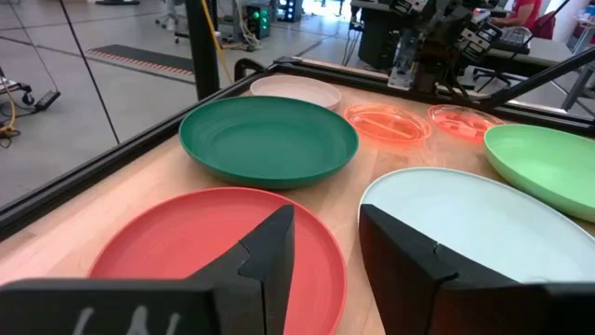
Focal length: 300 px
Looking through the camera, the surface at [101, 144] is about 81.4 in away.
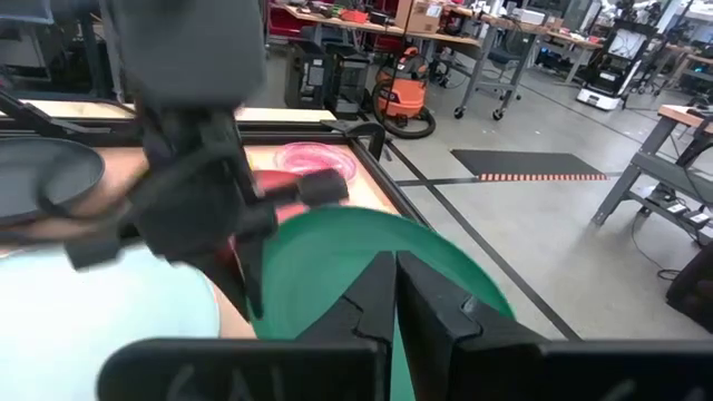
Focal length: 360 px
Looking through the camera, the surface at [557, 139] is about 150.6 in away.
